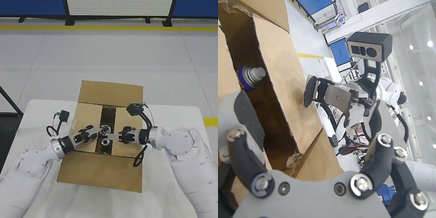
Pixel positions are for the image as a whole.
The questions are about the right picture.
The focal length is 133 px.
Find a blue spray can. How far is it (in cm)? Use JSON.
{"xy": [249, 77], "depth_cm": 21.4}
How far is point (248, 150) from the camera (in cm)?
7.3
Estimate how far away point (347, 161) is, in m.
3.606
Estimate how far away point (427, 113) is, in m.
5.451
